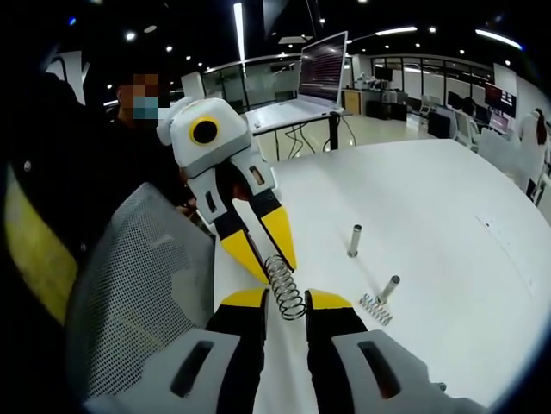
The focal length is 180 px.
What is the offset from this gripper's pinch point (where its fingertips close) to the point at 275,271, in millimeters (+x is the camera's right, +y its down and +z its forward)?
(-10, -18, 2)

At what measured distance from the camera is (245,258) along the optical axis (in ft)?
0.435

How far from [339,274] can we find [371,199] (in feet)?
0.638

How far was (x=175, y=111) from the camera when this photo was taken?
14.3cm

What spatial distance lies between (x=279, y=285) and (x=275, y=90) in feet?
19.762

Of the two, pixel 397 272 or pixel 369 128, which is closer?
pixel 397 272

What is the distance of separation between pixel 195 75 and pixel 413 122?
6.544 metres

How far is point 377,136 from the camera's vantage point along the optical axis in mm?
2770

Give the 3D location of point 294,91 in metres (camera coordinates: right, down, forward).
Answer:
(0.342, -3.645, 4.746)

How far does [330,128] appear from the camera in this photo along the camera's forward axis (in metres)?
0.666

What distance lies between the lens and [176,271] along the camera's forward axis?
0.749 feet

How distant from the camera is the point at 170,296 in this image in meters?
0.196

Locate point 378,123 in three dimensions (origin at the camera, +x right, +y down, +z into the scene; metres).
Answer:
(2.227, -2.028, 3.491)

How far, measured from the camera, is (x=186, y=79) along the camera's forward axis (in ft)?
13.124

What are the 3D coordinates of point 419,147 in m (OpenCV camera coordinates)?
(0.553, -0.258, 0.553)

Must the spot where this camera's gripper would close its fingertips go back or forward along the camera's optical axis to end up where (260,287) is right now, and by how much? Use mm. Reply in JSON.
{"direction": "forward", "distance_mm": 120}

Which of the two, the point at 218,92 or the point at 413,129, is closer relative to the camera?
the point at 413,129

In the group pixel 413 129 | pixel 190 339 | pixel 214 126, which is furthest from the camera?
pixel 413 129

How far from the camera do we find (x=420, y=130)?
120.79 inches

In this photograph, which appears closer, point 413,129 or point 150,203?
point 150,203

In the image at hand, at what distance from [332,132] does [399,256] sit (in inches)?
22.83

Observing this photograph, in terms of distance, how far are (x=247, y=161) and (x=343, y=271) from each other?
0.645 ft

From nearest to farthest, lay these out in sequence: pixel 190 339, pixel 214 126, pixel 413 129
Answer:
pixel 190 339 → pixel 214 126 → pixel 413 129

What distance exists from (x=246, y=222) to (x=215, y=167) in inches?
7.76

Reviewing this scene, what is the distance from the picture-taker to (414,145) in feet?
1.863

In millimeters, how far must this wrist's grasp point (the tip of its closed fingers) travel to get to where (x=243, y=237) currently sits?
55

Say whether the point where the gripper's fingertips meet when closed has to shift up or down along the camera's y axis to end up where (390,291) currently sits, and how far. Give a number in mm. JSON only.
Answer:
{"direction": "down", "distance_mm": 32}
